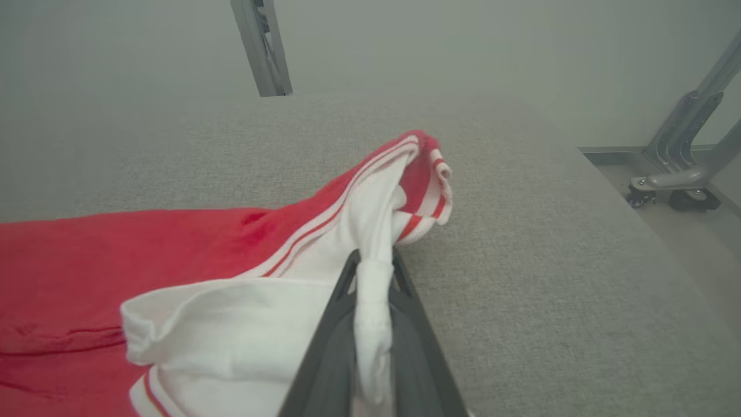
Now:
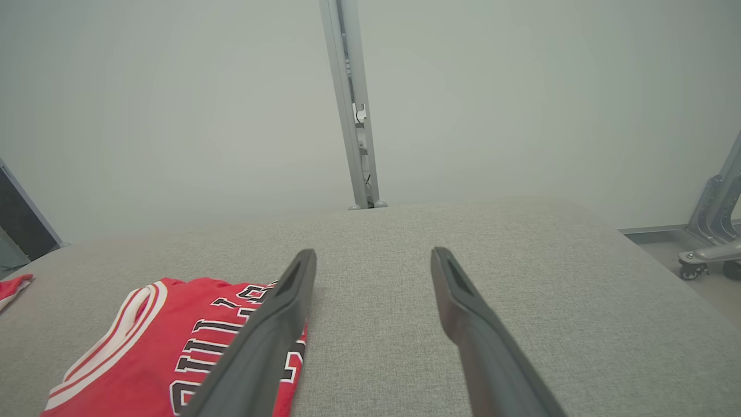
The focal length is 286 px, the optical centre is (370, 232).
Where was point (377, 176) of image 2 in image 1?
[285, 59]
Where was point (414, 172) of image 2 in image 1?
[339, 55]
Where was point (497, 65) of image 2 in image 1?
out of view
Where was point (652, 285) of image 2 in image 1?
[607, 231]
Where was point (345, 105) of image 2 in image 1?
out of view
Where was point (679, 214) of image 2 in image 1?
[641, 134]
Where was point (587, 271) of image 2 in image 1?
[519, 205]
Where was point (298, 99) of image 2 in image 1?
out of view
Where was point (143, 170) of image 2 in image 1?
out of view
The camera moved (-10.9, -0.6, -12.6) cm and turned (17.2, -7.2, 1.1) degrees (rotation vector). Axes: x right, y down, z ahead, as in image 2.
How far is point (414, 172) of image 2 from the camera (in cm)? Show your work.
Match in image 1: (339, 55)
Lens distortion: small
Without the rotation = (339, 55) rotated by (-17.2, 7.2, -1.1) degrees = (375, 159)
Parallax in x = 375 - 414 = -39 px
Pixels from centre = 375 - 370 = 5 px
Depth = (focal length * move right - pixels from centre * move ahead) / parallax = (286 * (-10.9) - 5 * (-12.6)) / (-39) = (-3117.4 - (-63)) / (-39) = -3054.4 / (-39) = 78.3 cm
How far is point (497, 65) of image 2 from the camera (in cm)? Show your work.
Match in image 1: out of view, so can't triangulate
Estimated depth: about 63.1 cm
